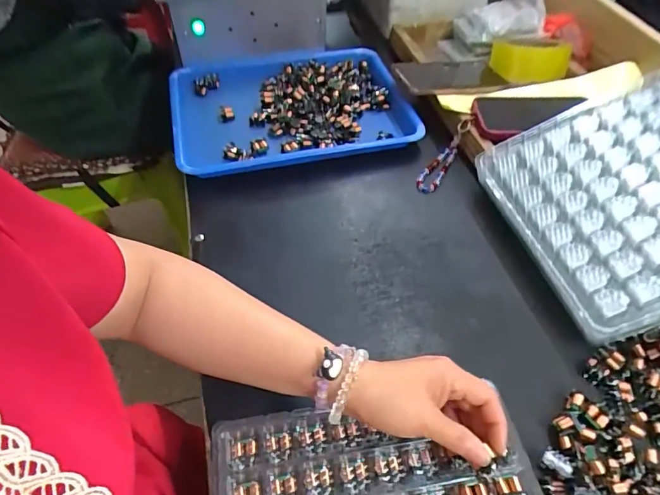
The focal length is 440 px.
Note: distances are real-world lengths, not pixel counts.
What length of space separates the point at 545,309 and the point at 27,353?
463 millimetres

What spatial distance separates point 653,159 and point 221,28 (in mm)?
587

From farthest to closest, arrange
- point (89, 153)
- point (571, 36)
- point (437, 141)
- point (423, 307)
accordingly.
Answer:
point (89, 153) → point (571, 36) → point (437, 141) → point (423, 307)

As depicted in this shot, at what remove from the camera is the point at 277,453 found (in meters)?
0.35

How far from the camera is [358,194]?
55.4cm

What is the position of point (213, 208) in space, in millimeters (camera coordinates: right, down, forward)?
(-142, -47, 533)

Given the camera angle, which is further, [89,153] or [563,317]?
[89,153]

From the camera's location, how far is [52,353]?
21.8cm

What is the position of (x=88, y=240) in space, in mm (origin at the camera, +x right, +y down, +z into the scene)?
(-161, -4, 290)

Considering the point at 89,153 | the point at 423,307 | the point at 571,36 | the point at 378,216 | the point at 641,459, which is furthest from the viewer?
the point at 89,153

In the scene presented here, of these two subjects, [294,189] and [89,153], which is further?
[89,153]

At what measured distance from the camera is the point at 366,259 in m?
0.50

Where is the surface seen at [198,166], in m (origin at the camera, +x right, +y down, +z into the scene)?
(-0.165, -0.101, 0.546)

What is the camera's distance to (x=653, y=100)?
0.48 meters

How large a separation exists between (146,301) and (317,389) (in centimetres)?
14.6

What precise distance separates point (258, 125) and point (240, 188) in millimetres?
122

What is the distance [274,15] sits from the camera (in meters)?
0.68

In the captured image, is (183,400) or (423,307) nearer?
(423,307)

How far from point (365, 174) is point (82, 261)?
378 millimetres

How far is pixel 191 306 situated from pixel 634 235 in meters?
0.41

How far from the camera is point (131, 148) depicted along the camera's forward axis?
891mm

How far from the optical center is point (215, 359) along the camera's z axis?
0.34 meters

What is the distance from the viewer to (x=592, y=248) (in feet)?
1.43
